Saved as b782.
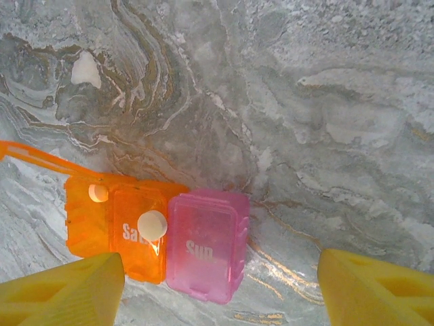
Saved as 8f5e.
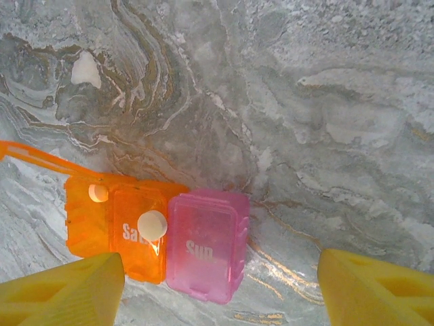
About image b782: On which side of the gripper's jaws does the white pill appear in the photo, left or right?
Left
